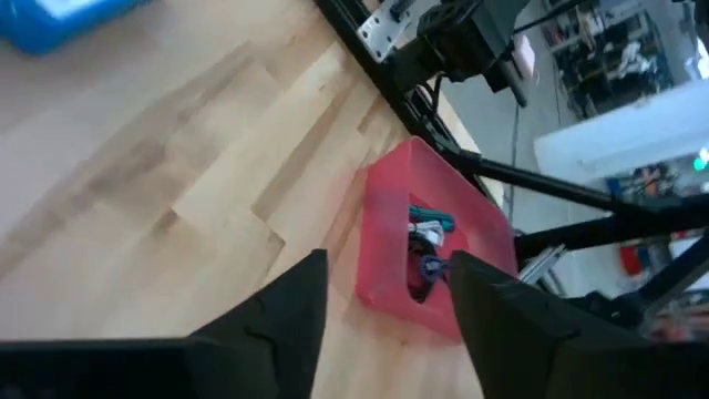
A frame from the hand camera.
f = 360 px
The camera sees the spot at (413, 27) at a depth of 55 cm.
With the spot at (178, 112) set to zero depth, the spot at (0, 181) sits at -9 cm.
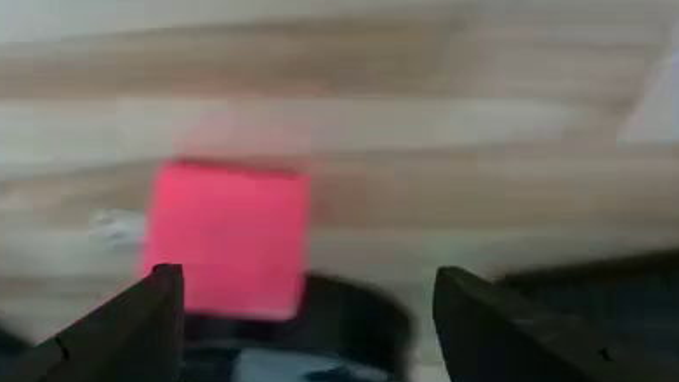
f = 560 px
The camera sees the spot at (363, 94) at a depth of 13 cm.
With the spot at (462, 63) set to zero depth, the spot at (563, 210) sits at 5 cm.
